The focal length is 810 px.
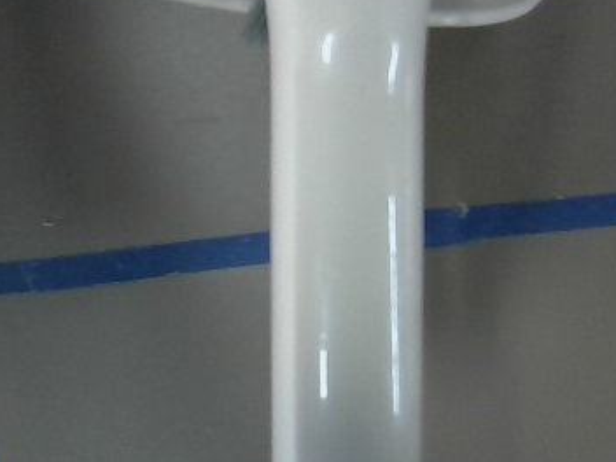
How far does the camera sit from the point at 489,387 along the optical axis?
248mm

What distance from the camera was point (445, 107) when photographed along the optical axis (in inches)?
8.54

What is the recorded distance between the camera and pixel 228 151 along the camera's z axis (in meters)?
0.219

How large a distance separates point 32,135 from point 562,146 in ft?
0.471

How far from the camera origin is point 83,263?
0.753ft

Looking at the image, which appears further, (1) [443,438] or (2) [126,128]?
(1) [443,438]

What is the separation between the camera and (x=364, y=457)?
0.131m

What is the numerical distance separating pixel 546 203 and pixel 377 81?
0.384 feet

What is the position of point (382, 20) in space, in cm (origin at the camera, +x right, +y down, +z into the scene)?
(1.2, -3.3, 12.6)

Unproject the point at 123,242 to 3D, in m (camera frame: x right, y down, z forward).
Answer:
(-0.052, 0.003, 0.228)

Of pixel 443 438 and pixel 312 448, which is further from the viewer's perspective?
pixel 443 438

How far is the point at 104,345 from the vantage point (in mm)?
239

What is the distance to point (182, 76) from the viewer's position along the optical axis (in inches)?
8.32

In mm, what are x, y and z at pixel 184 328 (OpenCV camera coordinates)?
(-36, 29, 238)

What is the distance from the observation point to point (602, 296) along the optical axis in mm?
238

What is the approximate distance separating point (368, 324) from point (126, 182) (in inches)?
4.47

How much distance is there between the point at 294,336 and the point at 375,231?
0.021 m

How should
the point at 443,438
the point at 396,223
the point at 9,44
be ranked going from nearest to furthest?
the point at 396,223 → the point at 9,44 → the point at 443,438

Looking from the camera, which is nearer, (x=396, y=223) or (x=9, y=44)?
(x=396, y=223)

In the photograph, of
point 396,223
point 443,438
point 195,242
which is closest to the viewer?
point 396,223

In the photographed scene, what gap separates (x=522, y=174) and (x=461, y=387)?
69mm

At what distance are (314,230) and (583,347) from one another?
14.6 cm

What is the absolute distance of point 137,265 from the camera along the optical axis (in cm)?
23.0
